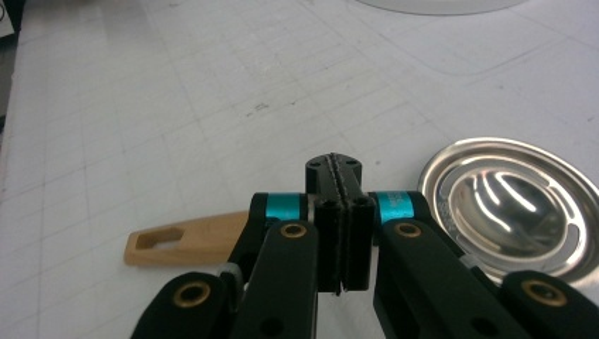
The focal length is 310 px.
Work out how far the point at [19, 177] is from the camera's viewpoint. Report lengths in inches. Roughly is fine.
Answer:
Approx. 7 inches.
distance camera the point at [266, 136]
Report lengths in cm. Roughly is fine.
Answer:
Approx. 18 centimeters.
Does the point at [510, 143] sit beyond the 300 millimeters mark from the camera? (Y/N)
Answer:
N.
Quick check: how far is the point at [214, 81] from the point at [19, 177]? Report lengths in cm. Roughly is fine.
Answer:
Approx. 13 centimeters.
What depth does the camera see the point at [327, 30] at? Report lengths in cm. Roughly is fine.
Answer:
Approx. 24 centimeters.
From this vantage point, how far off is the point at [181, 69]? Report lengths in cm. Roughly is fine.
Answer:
Approx. 23 centimeters.
